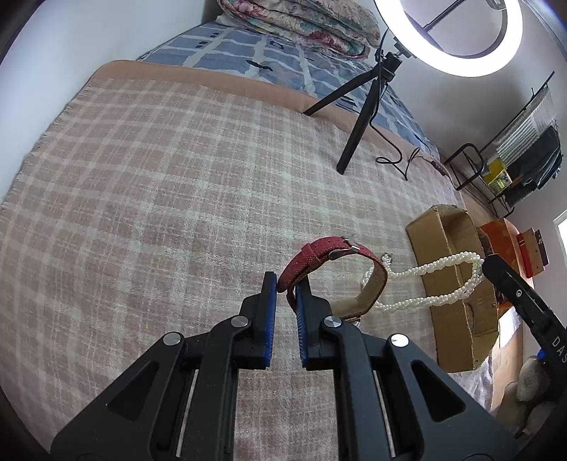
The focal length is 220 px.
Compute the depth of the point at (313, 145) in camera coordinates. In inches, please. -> 12.6
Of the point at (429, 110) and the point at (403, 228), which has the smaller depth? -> point at (403, 228)
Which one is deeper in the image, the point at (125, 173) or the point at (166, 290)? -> point at (125, 173)
